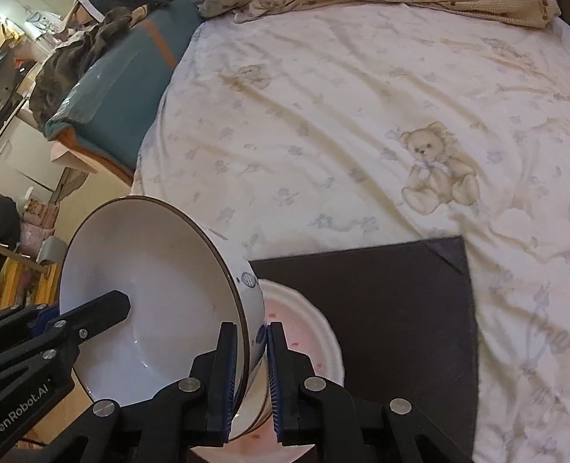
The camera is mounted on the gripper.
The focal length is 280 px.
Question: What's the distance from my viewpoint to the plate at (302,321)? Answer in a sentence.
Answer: The plate at (302,321) sits about 24.8 centimetres away.

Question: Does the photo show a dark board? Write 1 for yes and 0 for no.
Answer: 1

